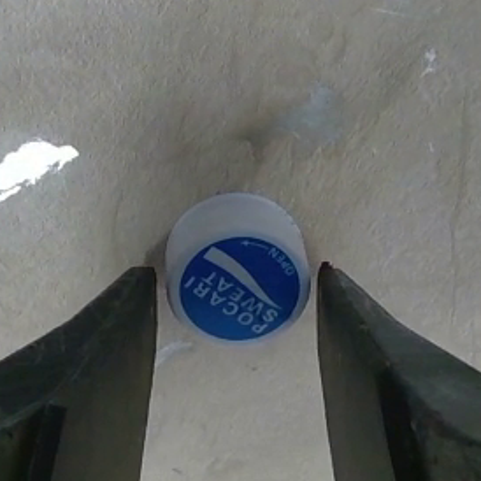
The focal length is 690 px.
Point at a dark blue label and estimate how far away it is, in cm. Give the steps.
Location: (239, 285)
Edges: (179, 288), (299, 288)
Span in the image = 299 - 179 = 120 px
True span ≈ 2.4 cm
Depth = focal length · true span / span in the image = 690 · 2.4 / 120 = 13.8 cm
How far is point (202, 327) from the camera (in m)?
0.14
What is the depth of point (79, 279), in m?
0.15
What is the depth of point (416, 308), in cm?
16.3
